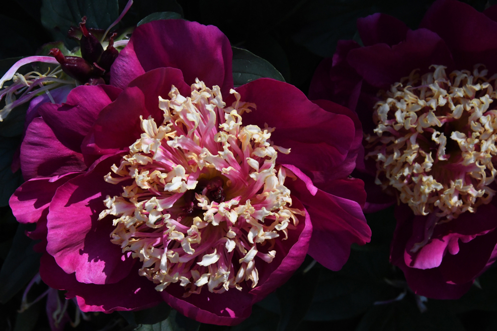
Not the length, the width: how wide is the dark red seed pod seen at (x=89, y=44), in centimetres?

~0.8 centimetres.

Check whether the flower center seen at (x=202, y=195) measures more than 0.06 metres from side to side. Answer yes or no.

Yes.

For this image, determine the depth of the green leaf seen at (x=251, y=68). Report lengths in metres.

~0.288 metres.

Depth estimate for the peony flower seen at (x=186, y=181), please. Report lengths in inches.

~10.3 inches.

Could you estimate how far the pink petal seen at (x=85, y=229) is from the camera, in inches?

~10.2 inches.

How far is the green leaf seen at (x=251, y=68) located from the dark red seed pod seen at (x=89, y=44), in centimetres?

~7.3 centimetres.

